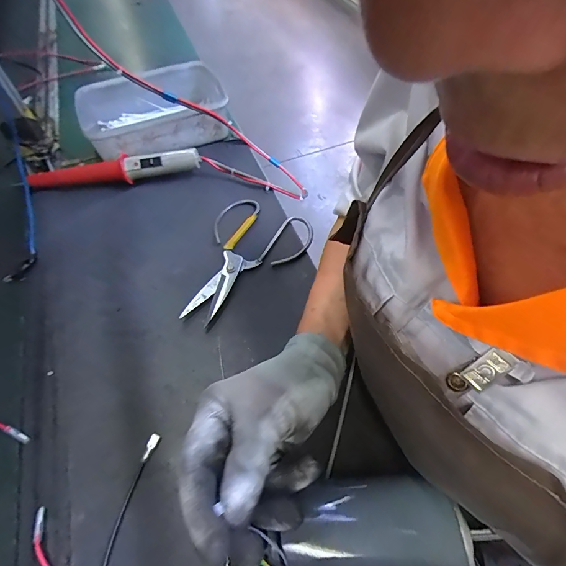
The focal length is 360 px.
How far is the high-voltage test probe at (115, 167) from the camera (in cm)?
52.4
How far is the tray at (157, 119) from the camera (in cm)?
58.8
